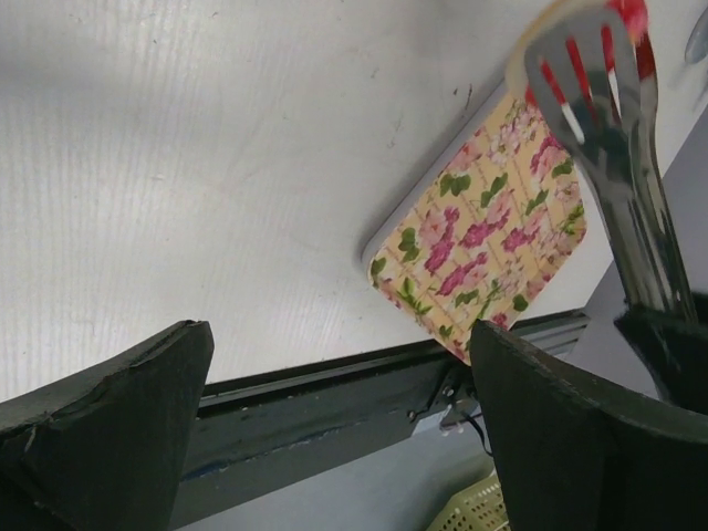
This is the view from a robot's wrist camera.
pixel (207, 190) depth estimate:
26.0 cm
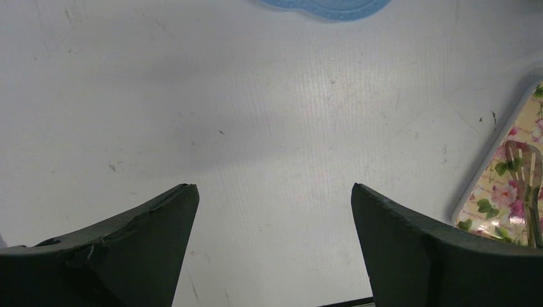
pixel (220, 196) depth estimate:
33.8 cm
